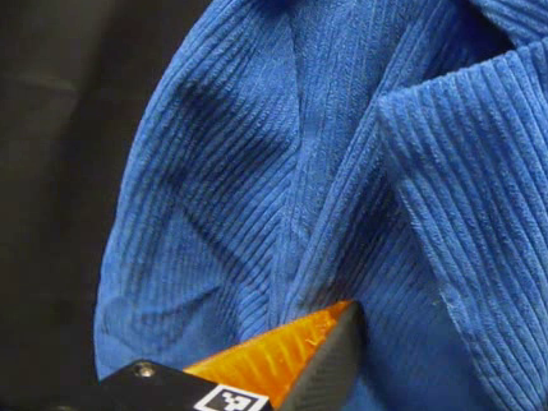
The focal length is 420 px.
Which one's further back, the surface at [286, 259] or the surface at [517, 211]?
surface at [286, 259]

Which of the surface at [521, 67] or the surface at [228, 375] is the shorter distance from the camera?
surface at [521, 67]

Does the surface at [542, 81] sit beyond the 7 inches mark from the camera? True or false?
false

I want to know how far the blue corduroy jacket at pixel [470, 161] is from the camera. Answer in inches. Leave out the unit.
3.5

I'd like the distance from the camera to the surface at [317, 19]. Answer in inches. Leave out the unit.
5.7

Check: the surface at [466, 17] nearer than 2 inches to camera? True or false?
false

Distance of the blue corduroy jacket at pixel [470, 161] relative to the surface at [228, 375]? Answer in inches. Leave out the unit.
3.9

